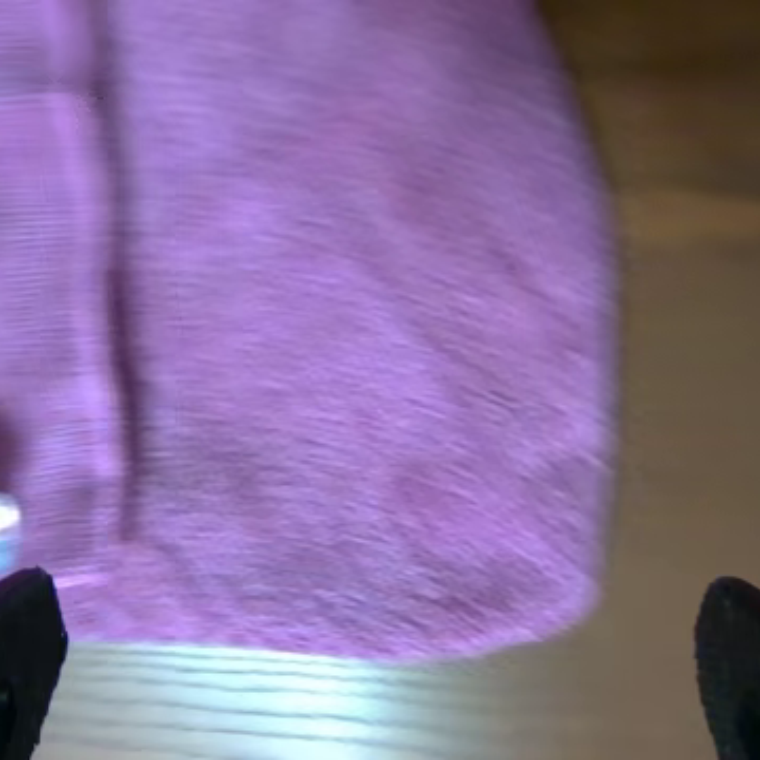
Operator: vertical offset of the pink-purple cloth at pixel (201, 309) from the tool axis in the gripper's own frame? (in meters) Leave out the unit. Positive means up.
Robot: +0.007
Operator: How far ahead of the fingertips, along the approach axis, is the pink-purple cloth? (in meters) Leave out the unit.
Robot: 0.117
Operator: Left or right of the claw is the pink-purple cloth?
Robot: left
